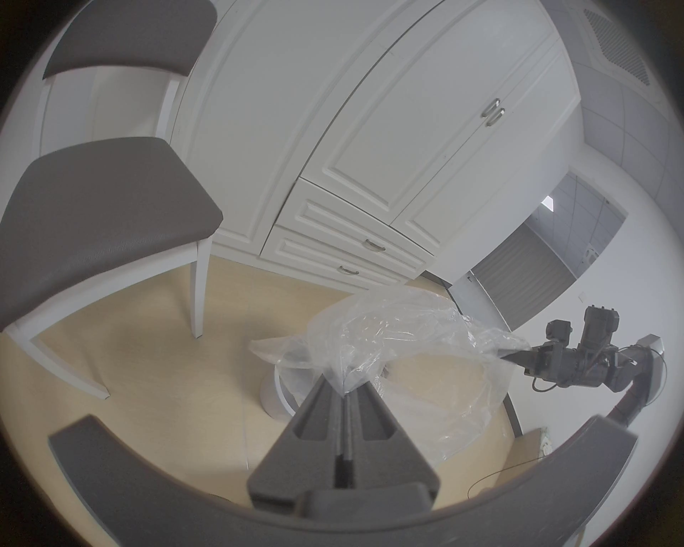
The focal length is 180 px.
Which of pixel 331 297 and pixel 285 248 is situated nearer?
pixel 285 248

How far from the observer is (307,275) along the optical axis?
86.0 centimetres

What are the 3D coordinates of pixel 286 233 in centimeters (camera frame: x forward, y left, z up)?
(65.3, 20.3, 14.8)

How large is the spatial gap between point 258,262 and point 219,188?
0.347 m

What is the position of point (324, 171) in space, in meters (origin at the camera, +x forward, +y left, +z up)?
(0.514, 0.054, 0.311)

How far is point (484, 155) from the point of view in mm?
525

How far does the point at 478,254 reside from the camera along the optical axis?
6.583 ft

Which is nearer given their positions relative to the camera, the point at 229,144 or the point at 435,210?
the point at 229,144

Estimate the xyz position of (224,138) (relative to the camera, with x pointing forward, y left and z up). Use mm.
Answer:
(375, 316, 366)

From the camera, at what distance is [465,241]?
177.5cm

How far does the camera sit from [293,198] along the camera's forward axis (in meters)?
0.551

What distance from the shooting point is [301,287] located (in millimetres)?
854

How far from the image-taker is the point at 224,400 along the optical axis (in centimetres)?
39.5

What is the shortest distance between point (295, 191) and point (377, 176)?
0.268 meters

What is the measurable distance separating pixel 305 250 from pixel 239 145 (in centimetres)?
43.9

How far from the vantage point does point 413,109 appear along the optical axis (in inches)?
15.78

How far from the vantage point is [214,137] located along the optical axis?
364mm

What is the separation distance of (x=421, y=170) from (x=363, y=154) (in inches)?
8.63

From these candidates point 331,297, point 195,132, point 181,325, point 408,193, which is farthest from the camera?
point 331,297

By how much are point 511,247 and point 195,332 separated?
629.1cm

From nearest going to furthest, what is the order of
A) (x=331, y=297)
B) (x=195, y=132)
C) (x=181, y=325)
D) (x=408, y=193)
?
1. (x=195, y=132)
2. (x=181, y=325)
3. (x=408, y=193)
4. (x=331, y=297)

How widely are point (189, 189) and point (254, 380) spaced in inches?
20.88

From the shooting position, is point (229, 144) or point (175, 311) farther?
point (175, 311)
